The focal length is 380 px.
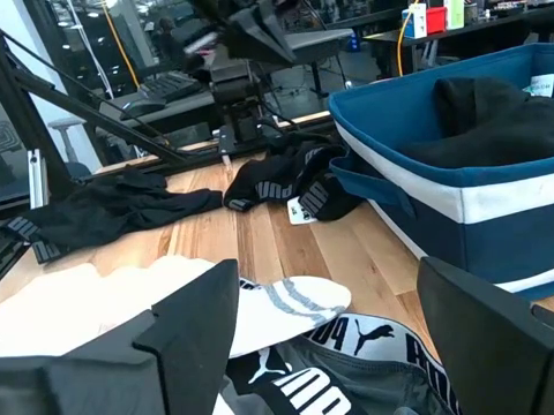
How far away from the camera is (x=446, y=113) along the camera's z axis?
1.412 feet

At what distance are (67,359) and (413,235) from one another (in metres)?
0.302

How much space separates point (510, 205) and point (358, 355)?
137mm

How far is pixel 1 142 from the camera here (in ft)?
7.652

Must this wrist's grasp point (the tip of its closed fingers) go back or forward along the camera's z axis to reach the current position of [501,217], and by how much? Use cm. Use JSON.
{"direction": "forward", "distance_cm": 10.4}

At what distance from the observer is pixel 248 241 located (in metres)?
0.447

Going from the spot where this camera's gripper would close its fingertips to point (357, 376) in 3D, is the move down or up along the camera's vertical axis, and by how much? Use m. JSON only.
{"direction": "down", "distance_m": 0.093}

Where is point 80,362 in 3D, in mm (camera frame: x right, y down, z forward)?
(-21, 17, 41)

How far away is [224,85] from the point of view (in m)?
0.667

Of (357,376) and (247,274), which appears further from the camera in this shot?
(247,274)

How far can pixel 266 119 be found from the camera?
2.390ft

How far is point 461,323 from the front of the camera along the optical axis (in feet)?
0.264

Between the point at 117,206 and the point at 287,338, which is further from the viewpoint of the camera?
the point at 117,206

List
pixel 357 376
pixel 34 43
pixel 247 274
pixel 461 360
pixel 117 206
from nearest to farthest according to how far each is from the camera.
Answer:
1. pixel 461 360
2. pixel 357 376
3. pixel 247 274
4. pixel 117 206
5. pixel 34 43

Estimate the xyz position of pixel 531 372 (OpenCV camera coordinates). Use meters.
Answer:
(0.043, 0.028, 0.060)

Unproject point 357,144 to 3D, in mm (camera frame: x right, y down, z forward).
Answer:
(71, -56, 328)

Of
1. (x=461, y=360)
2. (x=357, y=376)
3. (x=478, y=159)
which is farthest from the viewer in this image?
(x=478, y=159)

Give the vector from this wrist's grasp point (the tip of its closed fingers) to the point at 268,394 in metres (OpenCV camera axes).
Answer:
(-0.022, 0.084, 0.096)

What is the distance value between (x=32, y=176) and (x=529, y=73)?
777 mm

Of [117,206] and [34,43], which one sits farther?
[34,43]

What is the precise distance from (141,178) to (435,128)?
0.483m

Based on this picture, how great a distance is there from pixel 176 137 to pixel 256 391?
94.7cm

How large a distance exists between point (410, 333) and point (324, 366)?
0.067m

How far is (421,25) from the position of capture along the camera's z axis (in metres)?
2.177

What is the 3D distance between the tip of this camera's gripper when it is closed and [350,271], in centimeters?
25.6

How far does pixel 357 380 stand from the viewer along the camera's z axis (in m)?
0.241

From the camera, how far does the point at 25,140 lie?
667mm
